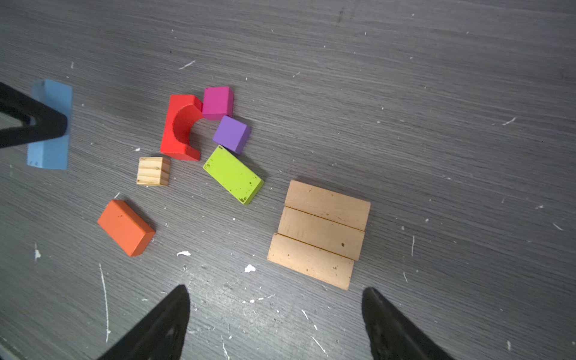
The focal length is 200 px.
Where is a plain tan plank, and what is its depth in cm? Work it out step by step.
Pixel: (292, 254)
Opposite edges: (270, 246), (351, 275)
Size in pixels = sqrt((351 - 270)**2 + (275 - 246)**2) = 86 px
Physical size ~ 7.4 cm
Depth = focal length * physical size / size in pixels = 200 * 7.4 / 86 = 17.2 cm
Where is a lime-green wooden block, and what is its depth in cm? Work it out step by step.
Pixel: (231, 173)
Opposite edges: (210, 156), (255, 194)
Size in pixels = sqrt((255 - 210)**2 + (194 - 156)**2) = 59 px
Physical size ~ 6.2 cm
Depth = focal length * physical size / size in pixels = 200 * 6.2 / 59 = 21.0 cm
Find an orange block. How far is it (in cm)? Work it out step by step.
Pixel: (121, 221)
Opposite edges: (105, 208), (145, 247)
Size in pixels = sqrt((145 - 105)**2 + (247 - 208)**2) = 56 px
Physical size ~ 6.3 cm
Depth = focal length * physical size / size in pixels = 200 * 6.3 / 56 = 22.5 cm
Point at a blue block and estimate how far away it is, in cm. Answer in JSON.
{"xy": [49, 151], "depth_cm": 14.8}
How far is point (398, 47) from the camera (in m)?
0.21
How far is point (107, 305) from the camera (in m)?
0.23
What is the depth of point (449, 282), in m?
0.17
